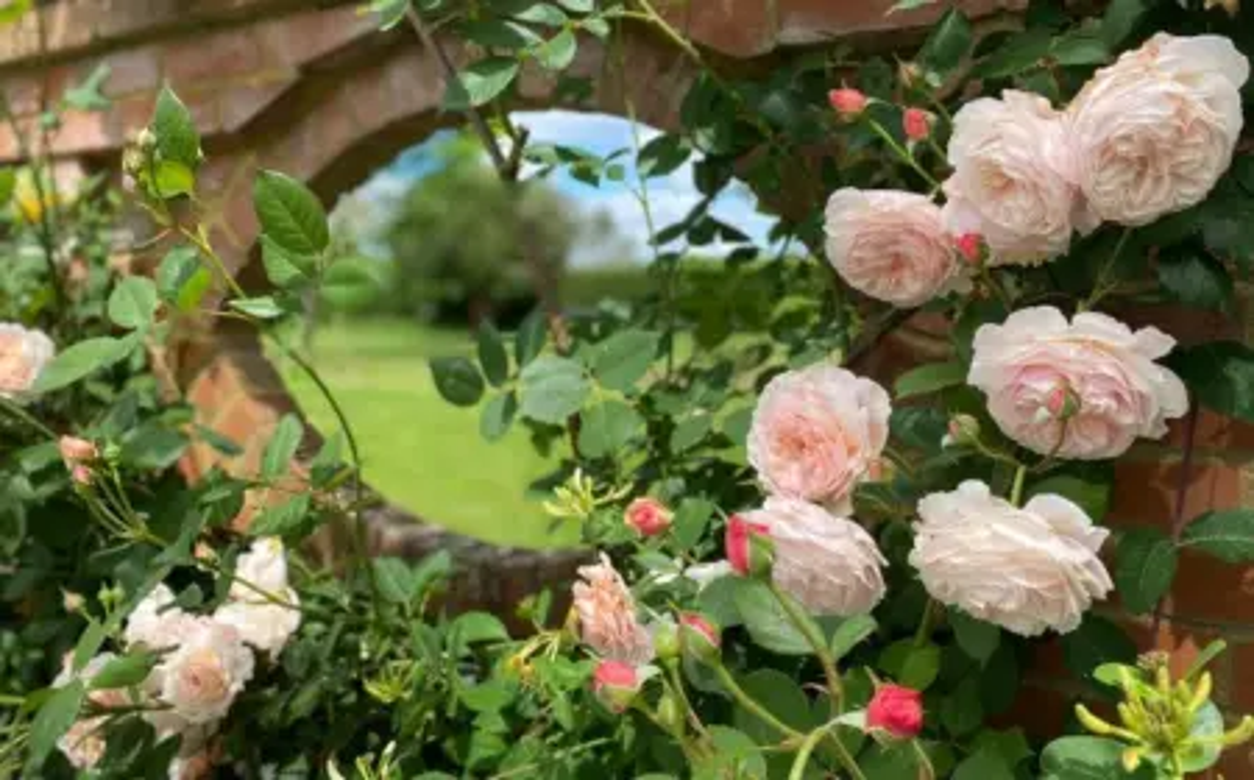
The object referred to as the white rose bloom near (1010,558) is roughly 3.4 in long.
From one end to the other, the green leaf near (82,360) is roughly 2.3 in.
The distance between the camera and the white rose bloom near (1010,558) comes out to 41.0 in.
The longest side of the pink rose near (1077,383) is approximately 3.8 in.
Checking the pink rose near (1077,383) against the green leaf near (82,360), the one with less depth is the pink rose.
